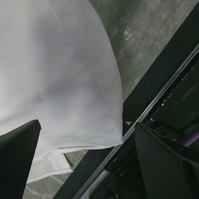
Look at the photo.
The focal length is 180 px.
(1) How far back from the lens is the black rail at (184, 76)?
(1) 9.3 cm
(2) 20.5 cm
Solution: 2
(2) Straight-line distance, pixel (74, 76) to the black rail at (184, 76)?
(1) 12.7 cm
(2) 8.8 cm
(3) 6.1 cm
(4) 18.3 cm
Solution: 1
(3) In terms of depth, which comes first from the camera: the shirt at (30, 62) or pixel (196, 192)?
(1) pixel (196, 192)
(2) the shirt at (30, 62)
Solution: 1
